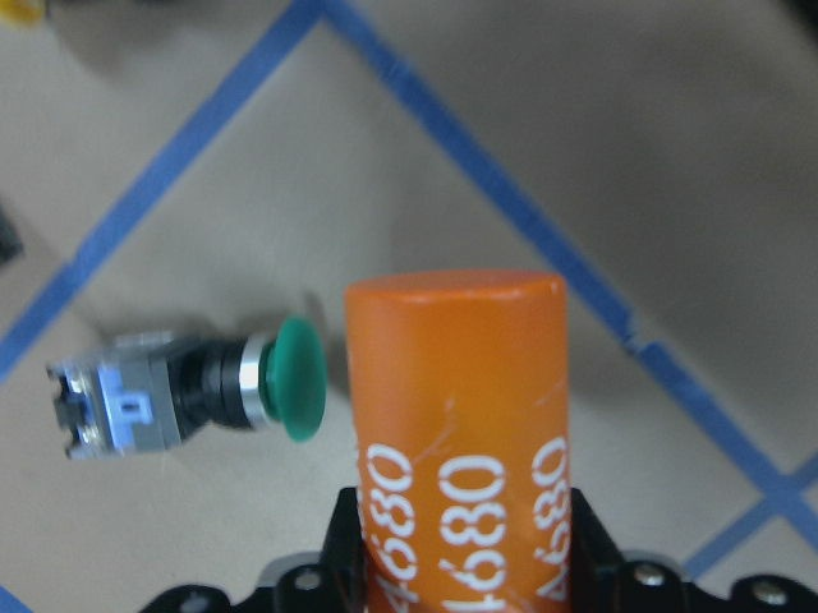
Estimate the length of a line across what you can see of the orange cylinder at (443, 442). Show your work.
Real span ≈ 4.2 cm
Opposite edges: (357, 445), (568, 440)
Span in the image = sqrt((568 - 357)^2 + (445 - 440)^2) = 211 px
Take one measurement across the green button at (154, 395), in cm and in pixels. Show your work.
Real span ≈ 8.8 cm
Opposite edges: (54, 407), (326, 376)
Span in the image = sqrt((326 - 54)^2 + (407 - 376)^2) = 274 px
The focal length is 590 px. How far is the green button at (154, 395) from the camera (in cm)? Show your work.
Depth = focal length * real span / span in the image = 590 * 8.8 / 274 = 18.9 cm
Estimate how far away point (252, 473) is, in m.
0.228
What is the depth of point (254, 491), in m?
0.230
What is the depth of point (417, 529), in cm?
11.0
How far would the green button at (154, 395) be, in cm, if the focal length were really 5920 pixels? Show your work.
Depth = focal length * real span / span in the image = 5920 * 8.8 / 274 = 190.1 cm
